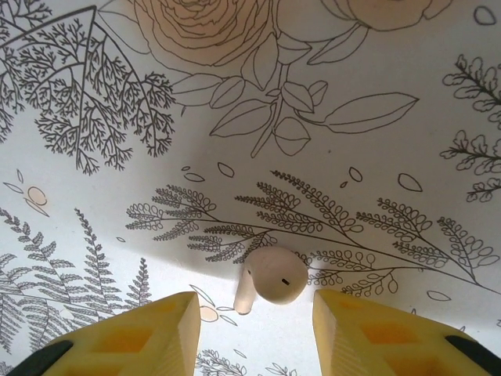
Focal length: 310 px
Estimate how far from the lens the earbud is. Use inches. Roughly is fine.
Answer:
3 in
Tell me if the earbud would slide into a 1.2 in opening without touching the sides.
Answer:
yes
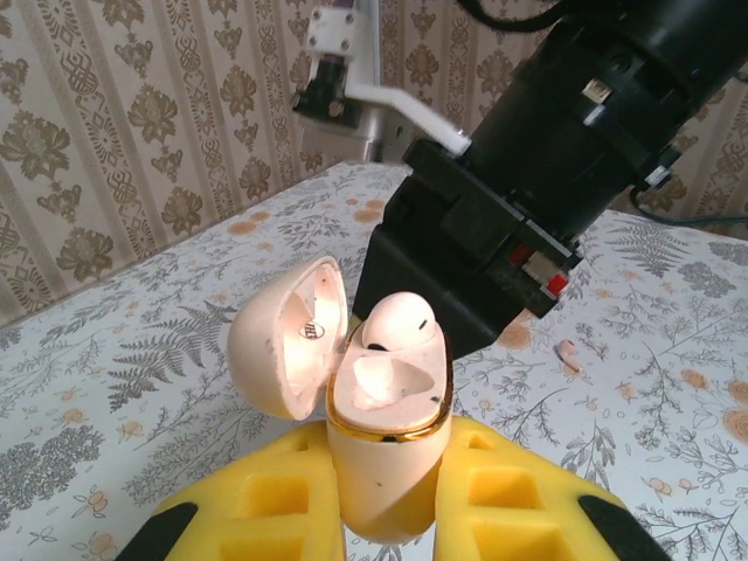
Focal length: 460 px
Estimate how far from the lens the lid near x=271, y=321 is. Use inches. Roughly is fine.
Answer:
3 in
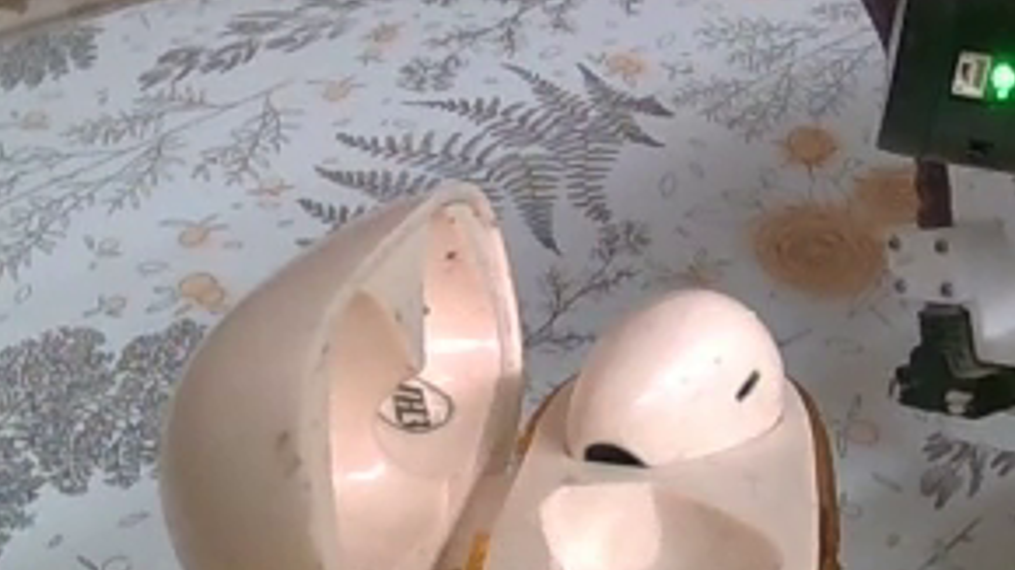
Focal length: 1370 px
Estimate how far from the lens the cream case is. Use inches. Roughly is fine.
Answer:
3 in
